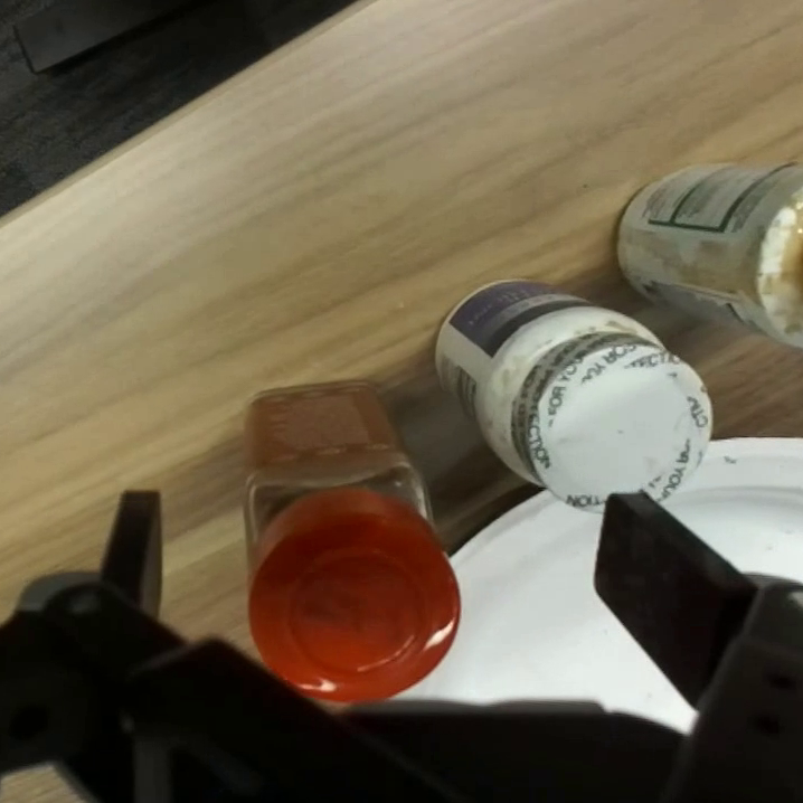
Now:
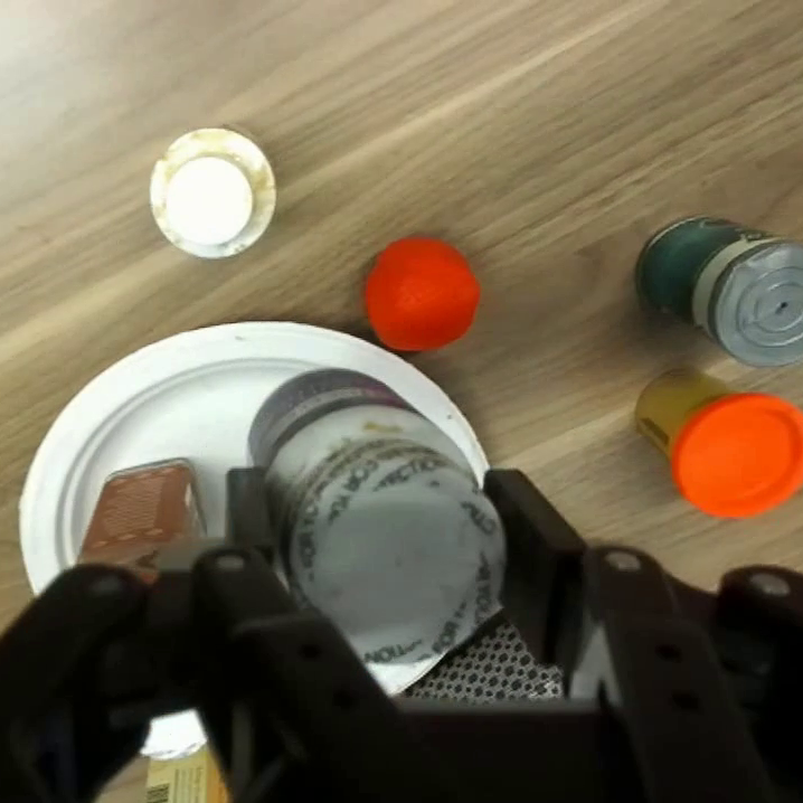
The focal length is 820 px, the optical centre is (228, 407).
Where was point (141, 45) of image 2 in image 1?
[594, 64]
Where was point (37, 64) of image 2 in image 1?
[446, 91]
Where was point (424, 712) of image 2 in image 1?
on the gripper
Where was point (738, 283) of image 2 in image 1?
out of view
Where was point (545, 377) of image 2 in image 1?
out of view
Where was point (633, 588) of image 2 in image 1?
on the gripper
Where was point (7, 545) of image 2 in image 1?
hidden
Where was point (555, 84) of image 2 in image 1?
out of view
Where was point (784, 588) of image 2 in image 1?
on the gripper
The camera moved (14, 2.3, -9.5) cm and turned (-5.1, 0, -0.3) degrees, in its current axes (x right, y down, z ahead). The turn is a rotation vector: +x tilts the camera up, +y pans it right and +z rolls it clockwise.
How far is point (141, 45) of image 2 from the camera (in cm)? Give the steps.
In image 1: (594, 64)
Lens distortion: small
Corrected for the turn = (594, 64) rotated by (5.1, 0, 0.3) degrees = (612, -23)
Disparity in x = 612 − 141 = 471 px
Pixels from centre = 612 − 228 = 384 px
Depth = (focal length × move right − pixels from centre × move ahead) ÷ disparity = (820 × 14 − 384 × (-9.5)) ÷ 471 = (11480 − (-3648)) ÷ 471 = 15128 ÷ 471 = 32.1 cm
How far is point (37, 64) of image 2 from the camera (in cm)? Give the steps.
In image 1: (446, 91)
Lens distortion: small
Corrected for the turn = (446, 91) rotated by (5.1, 0, 0.3) degrees = (457, 5)
Disparity in x = 457 − 37 = 420 px
Pixels from centre = 457 − 228 = 229 px
Depth = (focal length × move right − pixels from centre × move ahead) ÷ disparity = (820 × 14 − 229 × (-9.5)) ÷ 420 = (11480 − (-2175.5)) ÷ 420 = 13655.5 ÷ 420 = 32.5 cm
